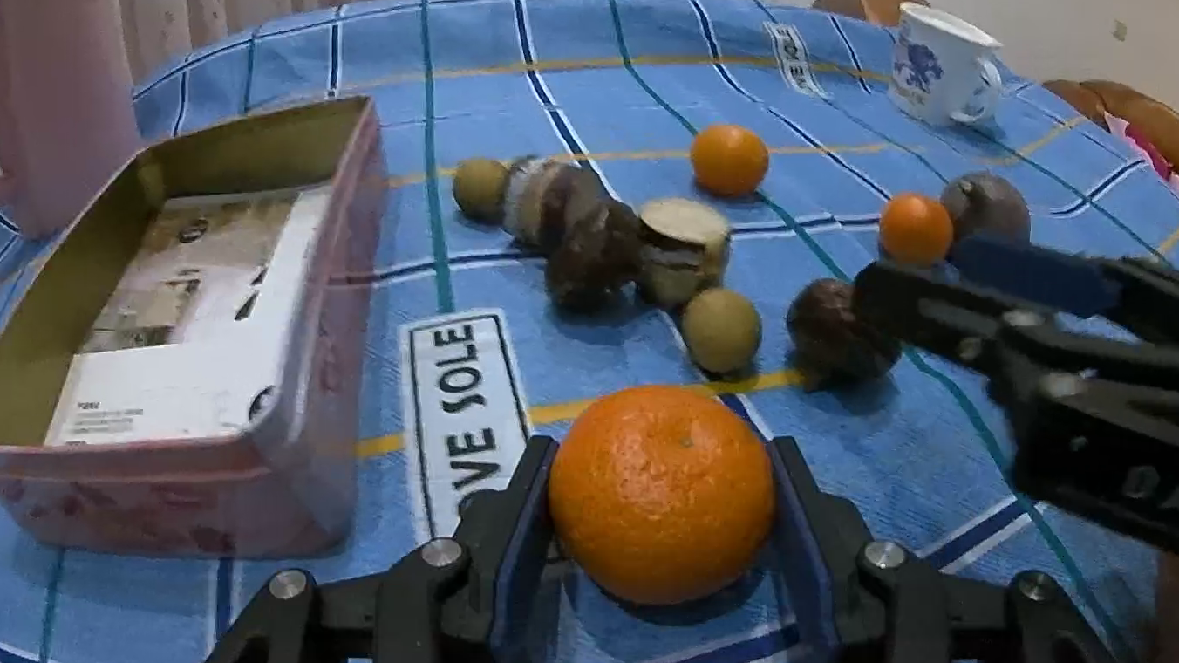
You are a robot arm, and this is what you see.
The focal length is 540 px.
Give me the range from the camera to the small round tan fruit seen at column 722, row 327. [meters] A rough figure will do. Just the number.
0.16
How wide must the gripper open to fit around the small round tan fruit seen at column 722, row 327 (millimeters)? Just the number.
24
